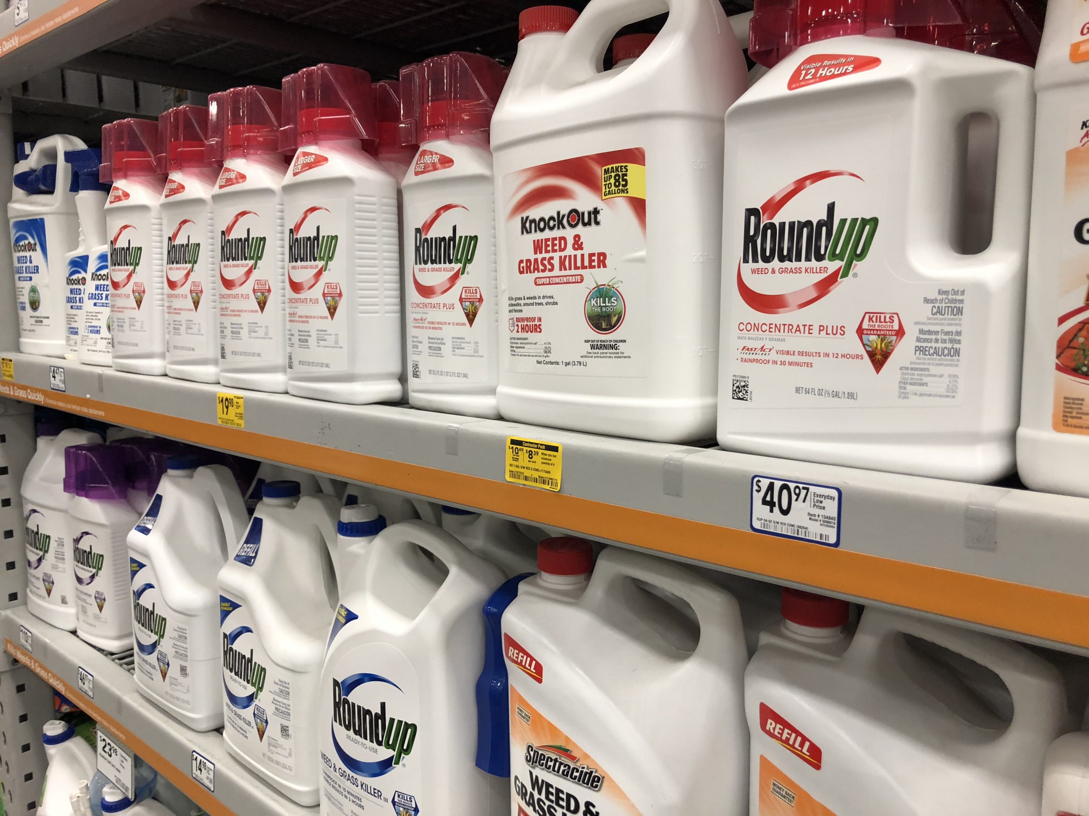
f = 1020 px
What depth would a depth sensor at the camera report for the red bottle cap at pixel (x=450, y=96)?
Approximately 76.4 centimetres.

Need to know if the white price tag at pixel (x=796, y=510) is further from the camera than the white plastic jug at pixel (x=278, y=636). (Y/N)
N.

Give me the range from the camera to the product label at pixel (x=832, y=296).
Approximately 56.0 centimetres.

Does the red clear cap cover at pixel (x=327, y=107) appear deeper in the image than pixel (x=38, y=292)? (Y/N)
N.

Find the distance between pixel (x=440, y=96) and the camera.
Approximately 76.8 centimetres.

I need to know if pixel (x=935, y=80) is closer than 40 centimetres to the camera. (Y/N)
N.

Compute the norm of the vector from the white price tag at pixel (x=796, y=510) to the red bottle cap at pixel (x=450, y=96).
Approximately 41.5 centimetres.

